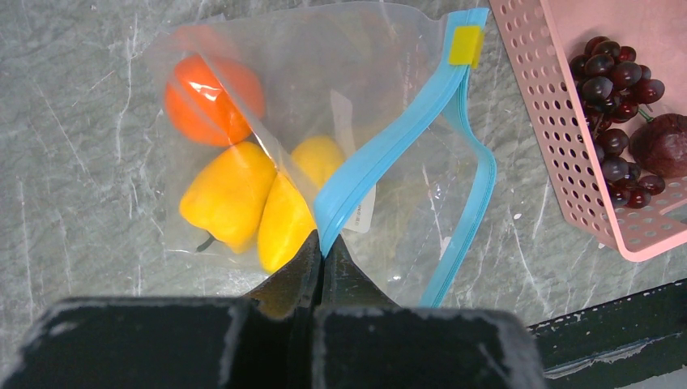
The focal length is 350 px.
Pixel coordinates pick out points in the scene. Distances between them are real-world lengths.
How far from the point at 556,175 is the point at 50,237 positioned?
0.50 meters

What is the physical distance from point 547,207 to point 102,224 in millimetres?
453

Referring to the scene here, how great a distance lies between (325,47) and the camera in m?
0.32

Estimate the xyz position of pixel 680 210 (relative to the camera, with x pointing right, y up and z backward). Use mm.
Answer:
(320, -13, -327)

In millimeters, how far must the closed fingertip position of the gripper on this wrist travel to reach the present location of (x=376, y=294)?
68

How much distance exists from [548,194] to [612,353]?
21.8 cm

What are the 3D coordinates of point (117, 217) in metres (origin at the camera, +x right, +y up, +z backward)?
(-0.221, -0.020, -0.339)

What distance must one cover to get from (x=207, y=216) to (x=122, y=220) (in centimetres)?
13.1

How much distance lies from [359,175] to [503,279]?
0.33 m

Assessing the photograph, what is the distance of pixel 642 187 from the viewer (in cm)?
33.0

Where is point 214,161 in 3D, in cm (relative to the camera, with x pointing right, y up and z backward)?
(-10.3, 2.8, -28.0)

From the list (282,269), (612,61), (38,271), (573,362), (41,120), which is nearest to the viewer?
(282,269)

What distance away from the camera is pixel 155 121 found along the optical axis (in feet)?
1.06

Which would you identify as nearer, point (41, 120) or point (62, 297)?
point (41, 120)

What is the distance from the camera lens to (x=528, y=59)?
0.30 metres

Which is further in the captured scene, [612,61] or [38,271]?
[38,271]

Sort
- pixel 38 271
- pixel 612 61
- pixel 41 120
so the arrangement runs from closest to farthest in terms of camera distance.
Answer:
pixel 612 61 → pixel 41 120 → pixel 38 271

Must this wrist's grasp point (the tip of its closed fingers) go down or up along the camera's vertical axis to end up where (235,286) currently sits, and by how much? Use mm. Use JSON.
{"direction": "down", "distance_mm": 76}

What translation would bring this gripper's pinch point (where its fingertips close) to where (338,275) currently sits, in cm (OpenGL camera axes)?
(0.5, -0.4, 5.5)

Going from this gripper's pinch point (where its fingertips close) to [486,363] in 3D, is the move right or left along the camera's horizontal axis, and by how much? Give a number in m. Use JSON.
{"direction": "right", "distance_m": 0.019}

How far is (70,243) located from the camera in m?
0.34

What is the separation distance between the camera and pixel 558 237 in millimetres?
375

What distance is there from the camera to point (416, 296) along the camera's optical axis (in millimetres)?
379

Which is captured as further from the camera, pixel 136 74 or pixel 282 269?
pixel 136 74

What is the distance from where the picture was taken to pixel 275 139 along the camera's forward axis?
30.9cm

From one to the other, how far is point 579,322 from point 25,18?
629 millimetres

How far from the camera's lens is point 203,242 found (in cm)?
35.0
